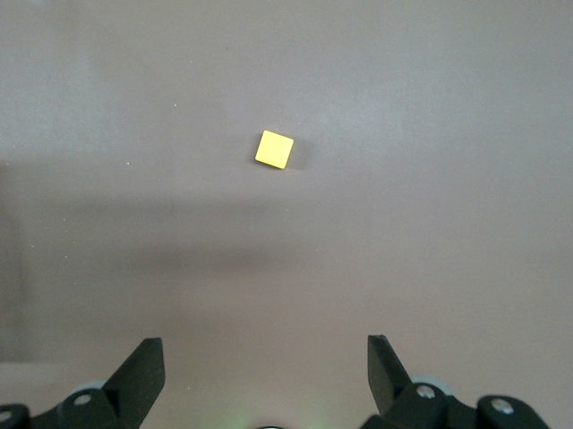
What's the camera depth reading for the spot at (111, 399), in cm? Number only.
11.3
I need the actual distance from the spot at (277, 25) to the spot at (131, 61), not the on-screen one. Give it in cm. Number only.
25.5
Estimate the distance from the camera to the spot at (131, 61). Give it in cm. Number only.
58.3
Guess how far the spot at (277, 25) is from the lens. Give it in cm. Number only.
56.5
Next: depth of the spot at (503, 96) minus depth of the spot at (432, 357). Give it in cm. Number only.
-9.3
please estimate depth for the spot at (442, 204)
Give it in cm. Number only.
61.1
